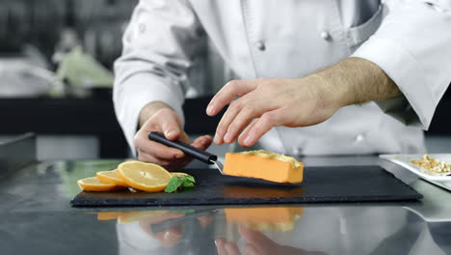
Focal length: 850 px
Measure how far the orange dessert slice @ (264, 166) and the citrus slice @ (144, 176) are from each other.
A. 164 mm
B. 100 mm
A. 164 mm
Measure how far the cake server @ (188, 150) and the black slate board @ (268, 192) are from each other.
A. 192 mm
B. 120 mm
A. 192 mm
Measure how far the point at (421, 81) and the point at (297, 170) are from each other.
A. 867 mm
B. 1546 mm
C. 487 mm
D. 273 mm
D. 273 mm
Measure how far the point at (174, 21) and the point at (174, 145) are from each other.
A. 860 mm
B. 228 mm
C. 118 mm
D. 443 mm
D. 443 mm
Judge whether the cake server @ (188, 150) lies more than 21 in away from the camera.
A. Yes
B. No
A. Yes
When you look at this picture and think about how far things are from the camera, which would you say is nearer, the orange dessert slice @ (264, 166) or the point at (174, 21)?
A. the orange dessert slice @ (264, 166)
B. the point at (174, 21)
A. the orange dessert slice @ (264, 166)
